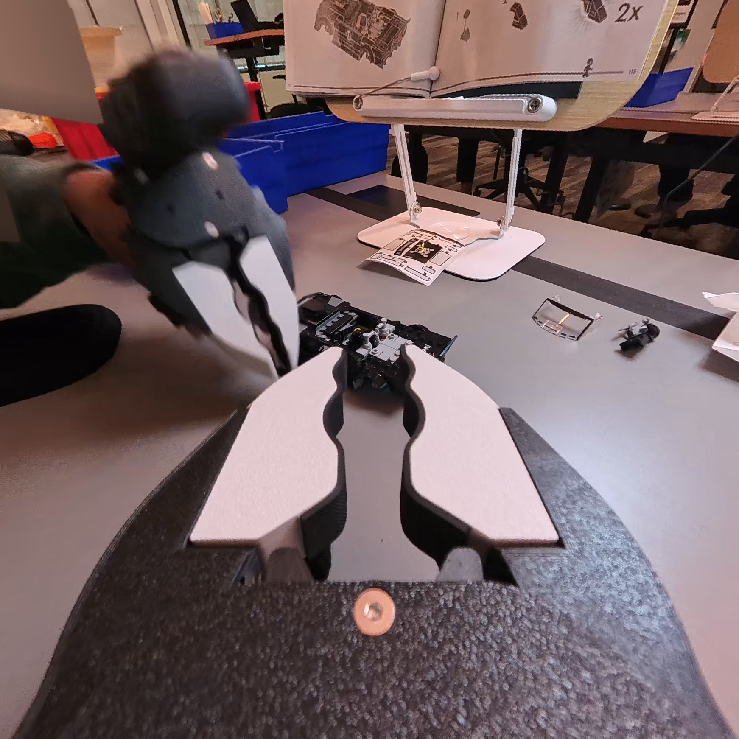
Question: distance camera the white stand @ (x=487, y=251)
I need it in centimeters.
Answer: Roughly 44.0 cm.

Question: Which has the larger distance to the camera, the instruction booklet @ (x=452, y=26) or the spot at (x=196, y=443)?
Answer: The instruction booklet @ (x=452, y=26), by depth.

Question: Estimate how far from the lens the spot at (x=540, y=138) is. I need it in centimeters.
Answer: About 168.0 cm.

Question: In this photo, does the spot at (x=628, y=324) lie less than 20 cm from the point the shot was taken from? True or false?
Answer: False.

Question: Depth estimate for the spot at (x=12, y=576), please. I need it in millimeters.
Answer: The camera is 188 mm from the spot at (x=12, y=576).

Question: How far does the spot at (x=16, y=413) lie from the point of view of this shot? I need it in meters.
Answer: Around 0.281 m.

